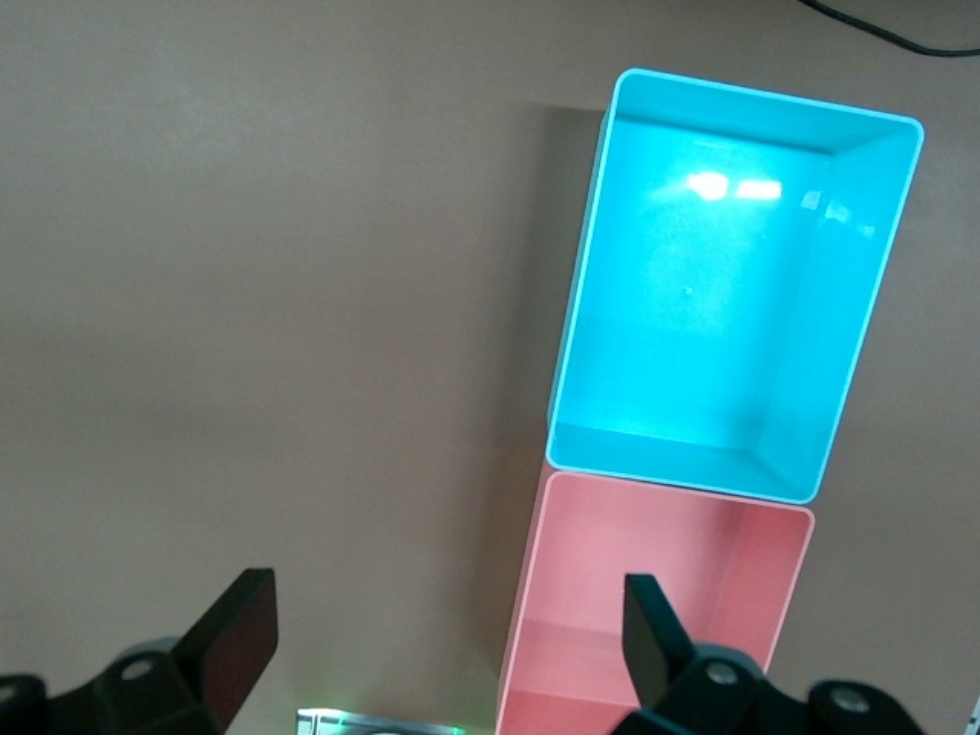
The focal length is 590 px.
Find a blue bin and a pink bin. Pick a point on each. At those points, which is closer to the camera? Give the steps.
Blue bin: pixel (743, 213), depth: about 55.8 cm
Pink bin: pixel (723, 555), depth: about 63.1 cm
Compare the depths: 55.8 < 63.1
Answer: blue bin
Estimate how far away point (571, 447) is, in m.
0.547
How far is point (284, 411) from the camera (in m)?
0.597
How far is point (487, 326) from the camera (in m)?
0.579
